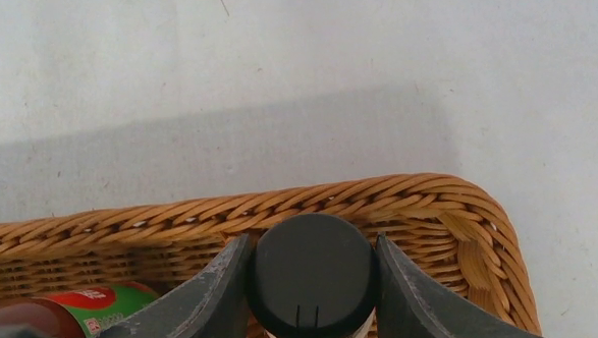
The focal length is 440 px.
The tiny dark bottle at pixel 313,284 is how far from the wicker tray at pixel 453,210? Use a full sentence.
A string stretched from the wicker tray at pixel 453,210 to the tiny dark bottle at pixel 313,284 would measure 9 centimetres.

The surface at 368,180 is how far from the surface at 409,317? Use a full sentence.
A string stretched from the surface at 409,317 to the surface at 368,180 would measure 10 centimetres.

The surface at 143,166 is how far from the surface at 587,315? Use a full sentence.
A string stretched from the surface at 587,315 to the surface at 143,166 would measure 27 centimetres.

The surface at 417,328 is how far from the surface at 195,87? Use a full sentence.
A string stretched from the surface at 195,87 to the surface at 417,328 would measure 23 centimetres.

